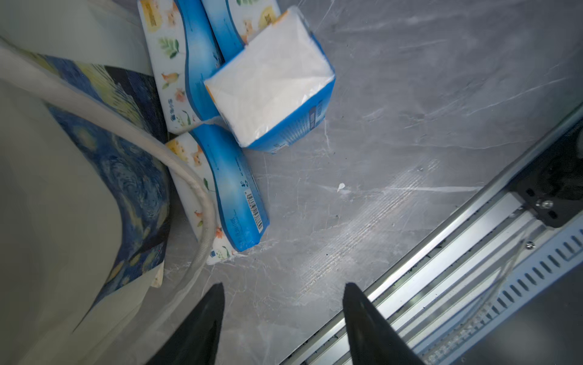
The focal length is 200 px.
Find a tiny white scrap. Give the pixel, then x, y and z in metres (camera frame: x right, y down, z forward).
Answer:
(340, 187), at (0.076, 0.011, 0.284)

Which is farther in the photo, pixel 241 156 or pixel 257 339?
pixel 257 339

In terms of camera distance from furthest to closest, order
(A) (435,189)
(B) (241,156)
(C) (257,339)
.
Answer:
(C) (257,339) > (A) (435,189) > (B) (241,156)

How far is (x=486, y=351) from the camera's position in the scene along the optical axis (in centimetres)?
27.0

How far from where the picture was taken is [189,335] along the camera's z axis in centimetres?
6.5

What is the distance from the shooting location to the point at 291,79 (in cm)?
15.6

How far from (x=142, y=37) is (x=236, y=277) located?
1.050ft

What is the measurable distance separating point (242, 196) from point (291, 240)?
117 mm

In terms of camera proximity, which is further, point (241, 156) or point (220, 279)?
point (220, 279)

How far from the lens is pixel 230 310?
0.32 metres

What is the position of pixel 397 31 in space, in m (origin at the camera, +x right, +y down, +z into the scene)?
(0.144, -0.178, 0.262)

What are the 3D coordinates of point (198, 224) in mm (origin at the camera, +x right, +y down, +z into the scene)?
(-94, 46, 220)

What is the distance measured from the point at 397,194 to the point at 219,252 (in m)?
0.23

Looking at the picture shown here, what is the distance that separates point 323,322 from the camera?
29.9 cm

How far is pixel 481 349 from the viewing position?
10.66 inches

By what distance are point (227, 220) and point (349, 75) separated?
23.2 centimetres

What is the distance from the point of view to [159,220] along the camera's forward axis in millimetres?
230

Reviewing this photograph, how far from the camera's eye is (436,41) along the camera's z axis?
0.843ft
